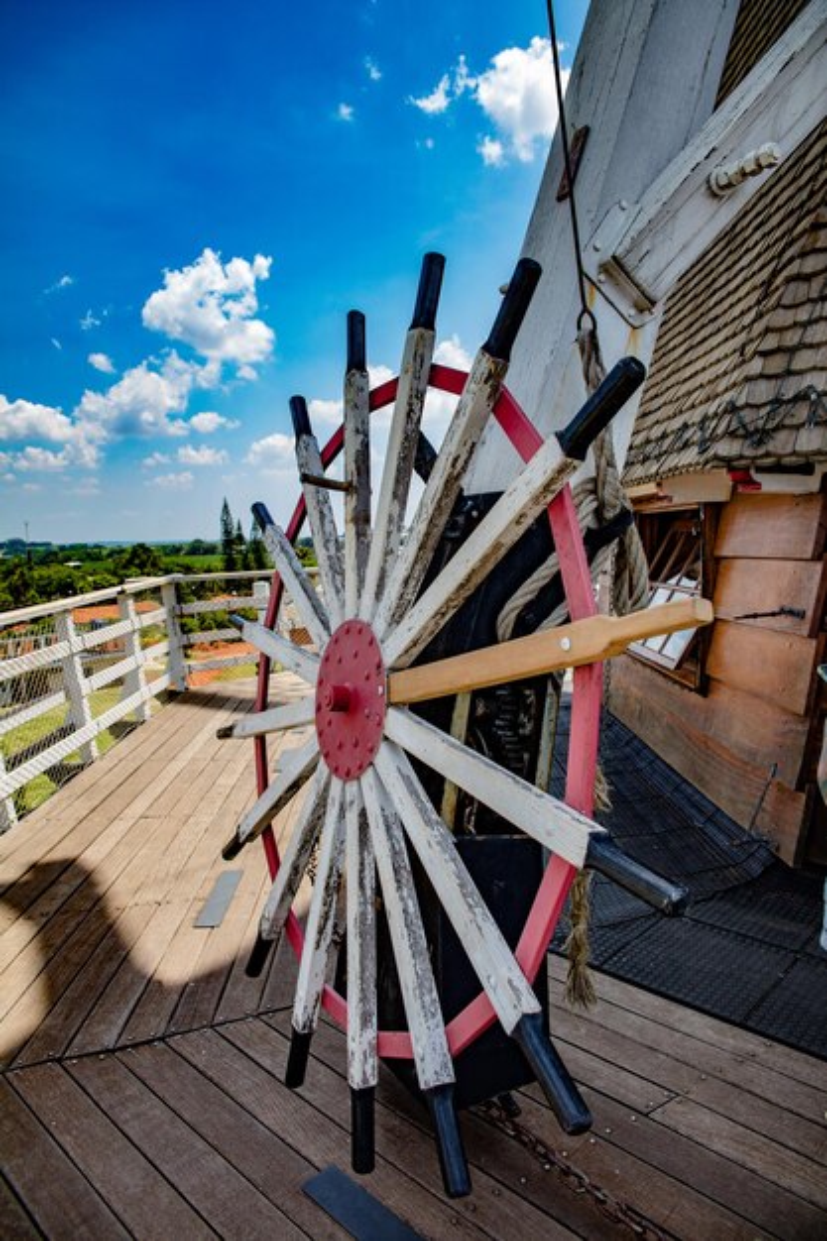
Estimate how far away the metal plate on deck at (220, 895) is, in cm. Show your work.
Opposite edges: (235, 869), (204, 928)
Actual size ~ 27.8 cm
Size in the image = sqrt((235 - 204)**2 + (928 - 869)**2) = 67 px
Focal length ~ 680 px
Distance = focal length * actual size / size in the image = 680 * 27.8 / 67 = 282.1 cm
